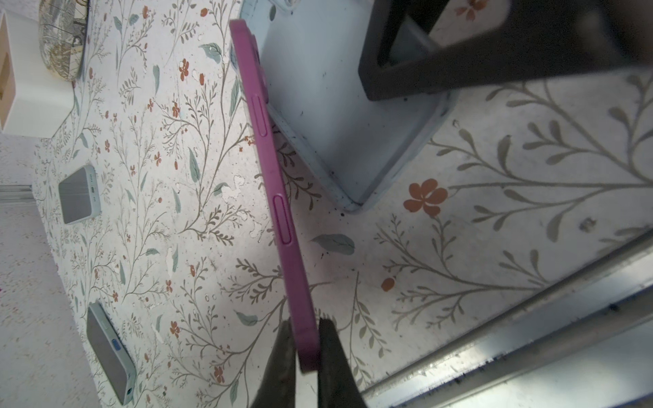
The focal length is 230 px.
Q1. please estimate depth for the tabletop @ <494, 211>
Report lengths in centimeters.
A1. 10.1 cm.

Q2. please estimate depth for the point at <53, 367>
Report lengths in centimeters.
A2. 47.2 cm.

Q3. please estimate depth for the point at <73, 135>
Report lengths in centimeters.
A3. 38.5 cm.

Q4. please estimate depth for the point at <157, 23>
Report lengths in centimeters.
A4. 22.9 cm.

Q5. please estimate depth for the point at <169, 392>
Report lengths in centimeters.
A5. 28.1 cm.

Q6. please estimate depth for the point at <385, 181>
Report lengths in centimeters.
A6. 11.9 cm.

